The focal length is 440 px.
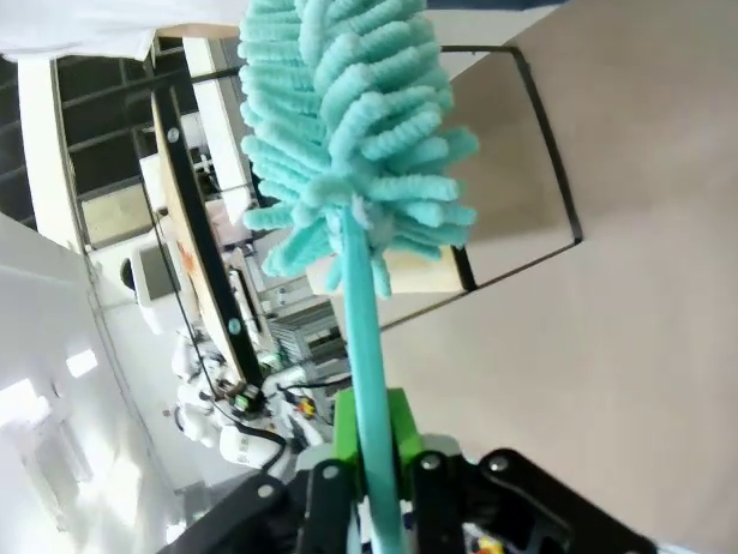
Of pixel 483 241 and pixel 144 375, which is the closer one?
pixel 483 241

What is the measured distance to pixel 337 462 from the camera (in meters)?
0.10

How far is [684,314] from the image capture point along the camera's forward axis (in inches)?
13.12

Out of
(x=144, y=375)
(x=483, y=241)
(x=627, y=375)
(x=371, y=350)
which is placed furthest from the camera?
(x=144, y=375)

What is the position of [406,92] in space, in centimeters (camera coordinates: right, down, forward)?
(1.2, -5.7, 12.8)

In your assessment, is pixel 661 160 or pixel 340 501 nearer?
pixel 340 501

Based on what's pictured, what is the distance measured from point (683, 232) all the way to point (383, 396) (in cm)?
34.3

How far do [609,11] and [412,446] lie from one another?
0.40m

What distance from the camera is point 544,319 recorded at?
1.802 feet

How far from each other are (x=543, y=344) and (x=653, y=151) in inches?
12.65

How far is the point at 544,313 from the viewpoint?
55.0 cm

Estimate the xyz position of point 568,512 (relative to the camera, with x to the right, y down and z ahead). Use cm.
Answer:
(4.3, 5.0, 7.8)

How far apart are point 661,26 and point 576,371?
0.41 meters

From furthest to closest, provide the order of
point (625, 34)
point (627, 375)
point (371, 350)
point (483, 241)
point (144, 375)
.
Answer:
point (144, 375) → point (483, 241) → point (627, 375) → point (625, 34) → point (371, 350)

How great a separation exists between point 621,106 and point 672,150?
6.7 cm

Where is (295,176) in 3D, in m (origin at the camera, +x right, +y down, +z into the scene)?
(-0.024, -0.034, 0.144)

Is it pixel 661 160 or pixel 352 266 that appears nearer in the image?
pixel 352 266

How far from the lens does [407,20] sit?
131 mm

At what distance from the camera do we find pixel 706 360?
1.036 ft

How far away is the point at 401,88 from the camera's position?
0.14m

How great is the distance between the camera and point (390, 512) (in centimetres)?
10.9

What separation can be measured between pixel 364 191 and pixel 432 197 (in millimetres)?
21

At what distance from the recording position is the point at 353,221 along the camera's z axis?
0.435ft
